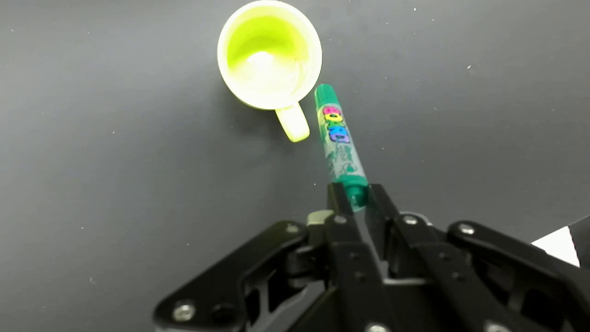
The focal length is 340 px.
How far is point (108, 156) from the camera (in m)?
0.362
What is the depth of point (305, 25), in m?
0.278
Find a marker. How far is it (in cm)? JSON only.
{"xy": [345, 167], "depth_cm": 17.8}
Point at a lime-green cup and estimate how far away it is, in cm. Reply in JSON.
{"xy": [269, 46], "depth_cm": 36.3}
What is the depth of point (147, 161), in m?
0.369
